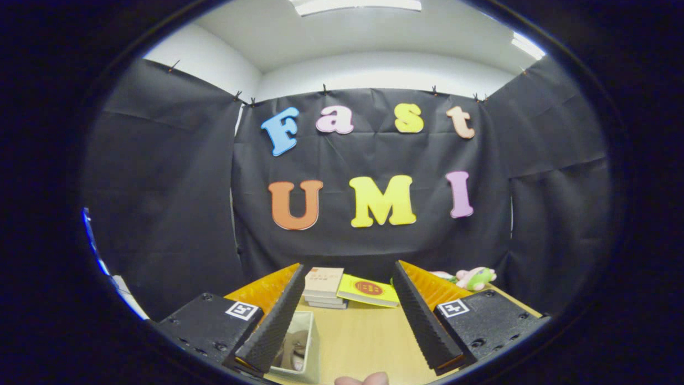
Depth to pixel (484, 119), please. -> roughly 0.886 m
Camera distance of the yellow booklet at pixel (368, 291)? -> roughly 0.622 m
How much more distant from the viewpoint is pixel (252, 93) than pixel (461, 128)? -> roughly 0.667 m
